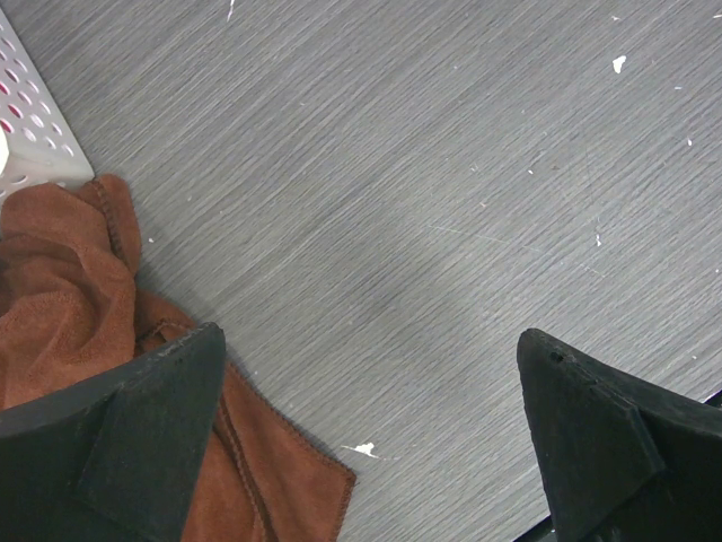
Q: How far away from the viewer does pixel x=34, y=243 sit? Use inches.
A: I'd say 11.1 inches.
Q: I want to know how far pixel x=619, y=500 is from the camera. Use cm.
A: 8.2 centimetres or so.
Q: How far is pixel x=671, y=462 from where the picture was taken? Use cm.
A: 6.6 centimetres from the camera.
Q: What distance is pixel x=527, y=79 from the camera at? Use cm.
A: The depth is 29.0 centimetres.
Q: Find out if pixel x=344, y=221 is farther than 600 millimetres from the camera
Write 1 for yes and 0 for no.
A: 0
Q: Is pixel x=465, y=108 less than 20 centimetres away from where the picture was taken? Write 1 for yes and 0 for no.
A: 0
